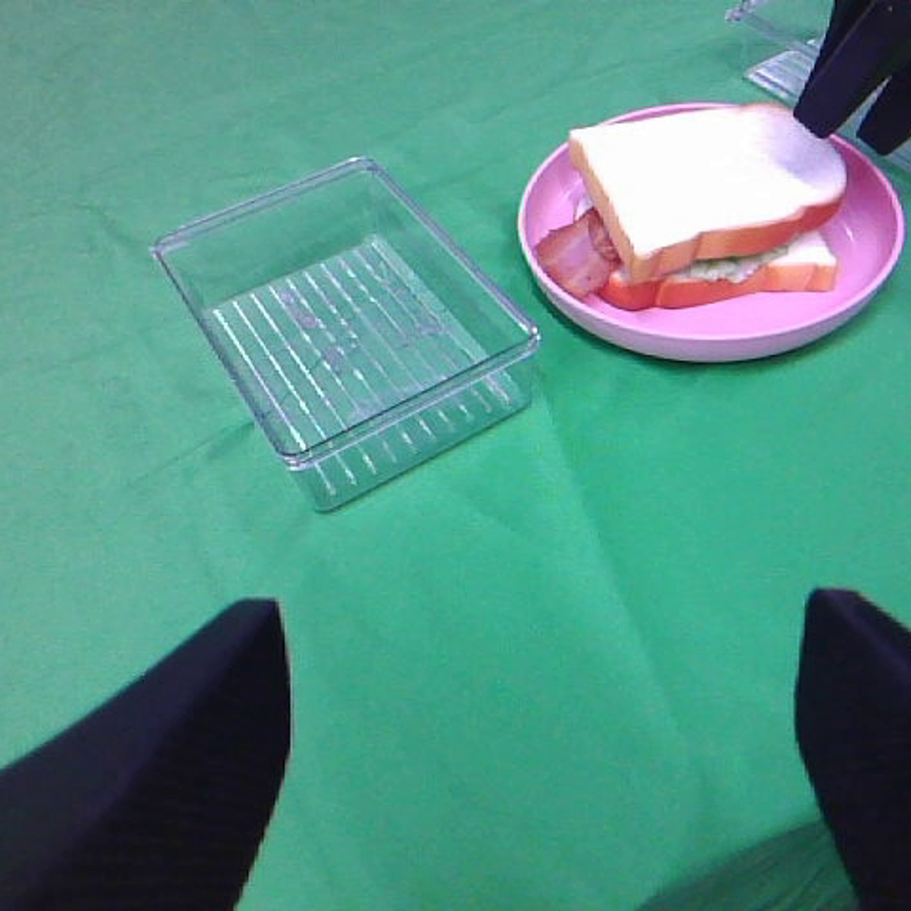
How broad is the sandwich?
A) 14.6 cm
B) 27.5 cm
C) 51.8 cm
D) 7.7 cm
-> A
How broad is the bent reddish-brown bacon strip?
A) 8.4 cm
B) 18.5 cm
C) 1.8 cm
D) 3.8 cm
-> D
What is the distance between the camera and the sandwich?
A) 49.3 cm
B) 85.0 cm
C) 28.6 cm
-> A
